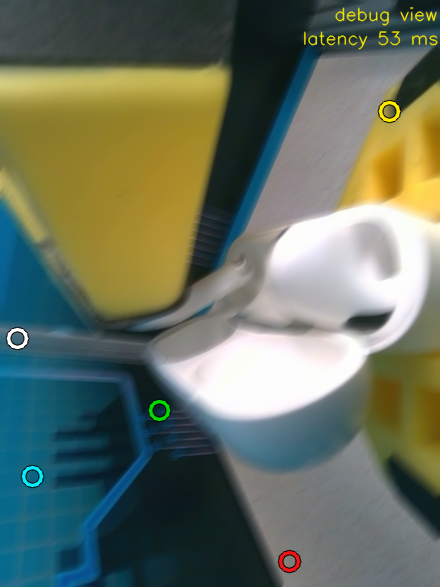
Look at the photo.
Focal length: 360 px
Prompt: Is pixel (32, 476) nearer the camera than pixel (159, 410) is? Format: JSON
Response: {"answer": true}

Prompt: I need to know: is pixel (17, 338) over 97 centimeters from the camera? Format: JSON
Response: {"answer": false}

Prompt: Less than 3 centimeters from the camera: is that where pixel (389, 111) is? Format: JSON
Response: {"answer": false}

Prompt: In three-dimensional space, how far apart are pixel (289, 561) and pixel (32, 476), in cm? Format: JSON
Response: {"answer_cm": 39.1}

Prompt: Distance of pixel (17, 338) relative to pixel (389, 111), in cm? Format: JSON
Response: {"answer_cm": 79.9}

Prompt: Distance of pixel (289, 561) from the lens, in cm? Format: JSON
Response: {"answer_cm": 49.7}

